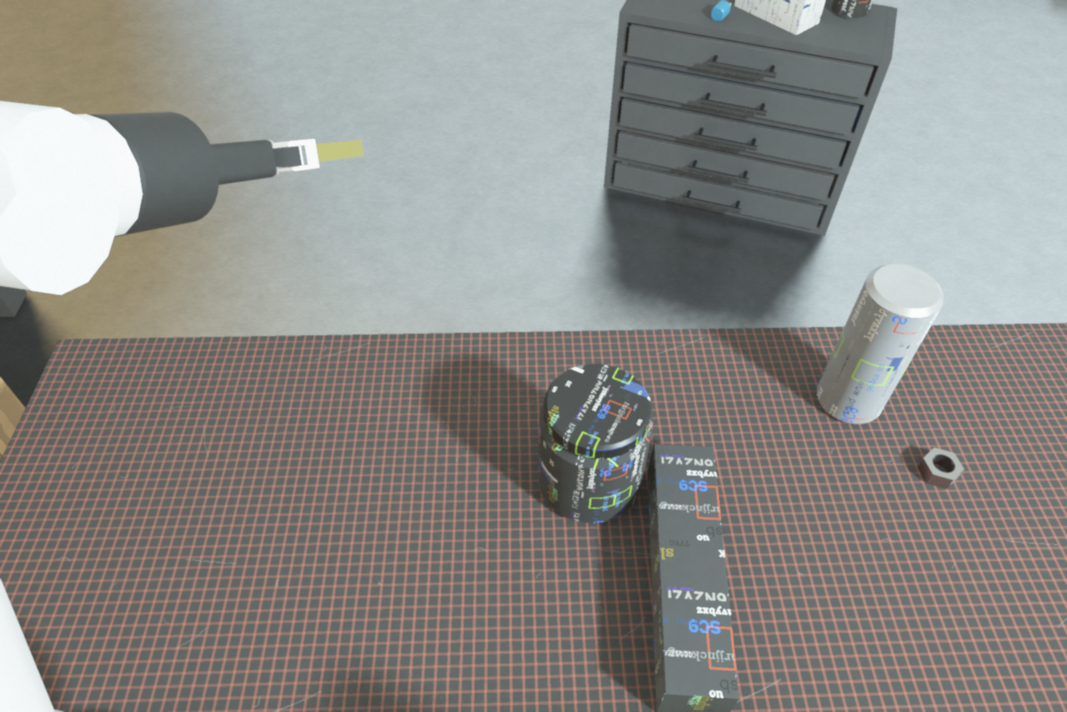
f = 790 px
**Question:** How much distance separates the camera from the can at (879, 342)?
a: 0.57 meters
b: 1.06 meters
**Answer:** a

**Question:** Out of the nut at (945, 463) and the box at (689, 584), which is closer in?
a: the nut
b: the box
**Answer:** b

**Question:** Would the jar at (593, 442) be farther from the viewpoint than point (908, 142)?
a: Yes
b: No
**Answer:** b

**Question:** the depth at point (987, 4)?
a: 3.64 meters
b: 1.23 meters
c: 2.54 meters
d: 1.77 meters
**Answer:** c

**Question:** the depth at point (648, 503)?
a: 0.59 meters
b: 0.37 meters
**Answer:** a

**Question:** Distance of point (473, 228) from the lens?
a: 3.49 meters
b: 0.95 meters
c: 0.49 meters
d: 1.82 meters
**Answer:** d

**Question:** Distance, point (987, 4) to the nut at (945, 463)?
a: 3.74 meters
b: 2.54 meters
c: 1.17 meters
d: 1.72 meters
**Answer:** b

